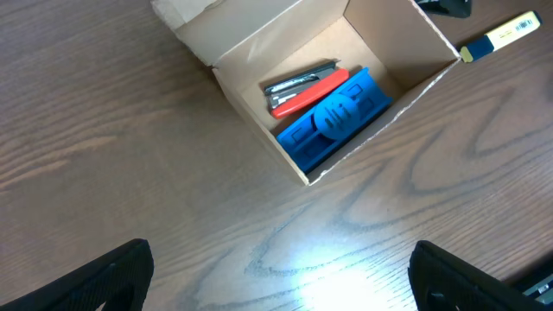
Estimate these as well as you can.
Prompt: Between the box at (257, 38) and the red pen at (333, 81), which object is the farther one from the gripper's fingertips?
Response: red pen

Prompt: To get the box at (257, 38) to the blue block at (333, 121), which way does it have to go in the frame: down or up?
Response: down

Prompt: In this image, should the gripper shift left or right to narrow the gap between itself and the blue block at (333, 121)?
Response: right

